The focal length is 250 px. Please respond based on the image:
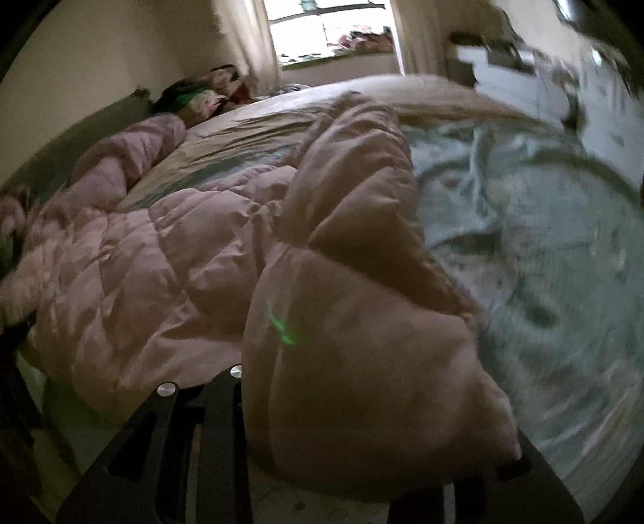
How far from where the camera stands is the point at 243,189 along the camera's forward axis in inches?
7.15

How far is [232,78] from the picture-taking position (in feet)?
5.552

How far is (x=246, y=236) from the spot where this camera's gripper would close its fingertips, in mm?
69

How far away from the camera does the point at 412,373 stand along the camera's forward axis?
0.053m

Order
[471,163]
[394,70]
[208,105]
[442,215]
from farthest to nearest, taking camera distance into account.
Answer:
[394,70] > [208,105] > [471,163] > [442,215]

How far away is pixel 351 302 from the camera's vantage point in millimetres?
69

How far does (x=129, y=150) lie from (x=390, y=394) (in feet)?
3.821

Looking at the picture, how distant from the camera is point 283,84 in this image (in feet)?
6.720

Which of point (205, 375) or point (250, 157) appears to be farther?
point (250, 157)

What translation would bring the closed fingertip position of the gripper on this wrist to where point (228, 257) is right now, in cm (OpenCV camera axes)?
(-5.2, -4.1, 0.1)

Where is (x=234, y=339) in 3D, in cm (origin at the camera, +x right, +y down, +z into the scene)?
(-4.1, 3.5, 10.9)

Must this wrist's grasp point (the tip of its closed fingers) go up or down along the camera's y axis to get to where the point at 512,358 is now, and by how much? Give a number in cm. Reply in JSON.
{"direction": "down", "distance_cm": 2.7}

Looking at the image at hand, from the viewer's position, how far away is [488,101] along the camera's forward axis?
1.687ft

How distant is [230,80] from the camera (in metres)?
1.645

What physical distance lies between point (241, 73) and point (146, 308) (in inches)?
105.22

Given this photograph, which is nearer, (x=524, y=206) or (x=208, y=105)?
(x=524, y=206)

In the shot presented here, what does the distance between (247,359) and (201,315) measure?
0.058m

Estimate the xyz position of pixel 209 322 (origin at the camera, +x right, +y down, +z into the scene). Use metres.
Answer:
(-0.057, 0.029, 0.115)

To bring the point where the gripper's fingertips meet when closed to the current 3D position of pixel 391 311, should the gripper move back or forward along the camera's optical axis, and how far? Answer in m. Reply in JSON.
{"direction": "back", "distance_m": 0.064}

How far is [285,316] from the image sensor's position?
0.073 meters

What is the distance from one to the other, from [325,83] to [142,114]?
5.873 feet

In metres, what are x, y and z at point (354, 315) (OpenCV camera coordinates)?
(0.009, 0.014, 0.067)

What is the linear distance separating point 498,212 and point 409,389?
23.8 centimetres

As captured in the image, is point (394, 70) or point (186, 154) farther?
point (394, 70)

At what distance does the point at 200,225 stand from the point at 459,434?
0.581ft

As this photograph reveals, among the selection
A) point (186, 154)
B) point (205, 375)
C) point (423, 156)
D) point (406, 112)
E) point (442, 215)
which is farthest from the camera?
point (186, 154)

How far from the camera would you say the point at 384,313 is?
0.065 m
